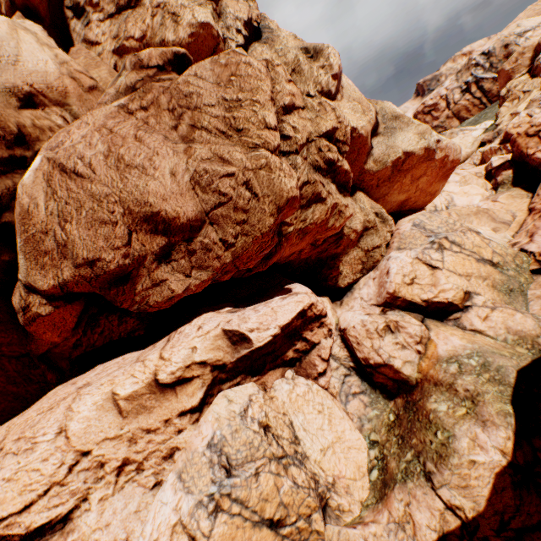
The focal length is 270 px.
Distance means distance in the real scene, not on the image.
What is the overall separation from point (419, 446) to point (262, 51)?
20300 mm

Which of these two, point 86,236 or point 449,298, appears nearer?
point 86,236

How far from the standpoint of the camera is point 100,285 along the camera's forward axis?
31.5ft

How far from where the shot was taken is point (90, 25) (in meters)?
13.2

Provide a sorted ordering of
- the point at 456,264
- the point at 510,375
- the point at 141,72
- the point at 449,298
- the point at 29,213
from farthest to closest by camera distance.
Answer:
the point at 456,264 → the point at 449,298 → the point at 141,72 → the point at 510,375 → the point at 29,213

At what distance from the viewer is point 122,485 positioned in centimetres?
852

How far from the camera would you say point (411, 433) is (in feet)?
36.9

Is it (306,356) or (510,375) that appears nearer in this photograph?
(510,375)

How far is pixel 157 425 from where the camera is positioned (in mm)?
9289

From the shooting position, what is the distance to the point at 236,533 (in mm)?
8477

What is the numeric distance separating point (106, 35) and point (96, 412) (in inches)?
663

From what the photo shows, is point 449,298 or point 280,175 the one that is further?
point 449,298

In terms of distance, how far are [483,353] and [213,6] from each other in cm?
2002

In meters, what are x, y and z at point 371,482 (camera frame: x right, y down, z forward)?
(4.36, 9.15, 11.69)

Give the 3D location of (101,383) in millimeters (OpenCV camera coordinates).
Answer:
(-5879, 3914, 9383)

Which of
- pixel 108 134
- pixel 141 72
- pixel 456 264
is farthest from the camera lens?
pixel 456 264

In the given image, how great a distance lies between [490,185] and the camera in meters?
22.6

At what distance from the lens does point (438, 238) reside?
46.6ft

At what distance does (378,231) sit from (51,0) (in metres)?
19.6

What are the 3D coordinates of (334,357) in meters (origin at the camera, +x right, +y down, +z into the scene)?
(3.53, 4.84, 14.97)

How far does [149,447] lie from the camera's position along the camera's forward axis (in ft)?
30.0

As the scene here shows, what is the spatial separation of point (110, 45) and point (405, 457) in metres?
22.9

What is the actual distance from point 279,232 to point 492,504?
1168 cm
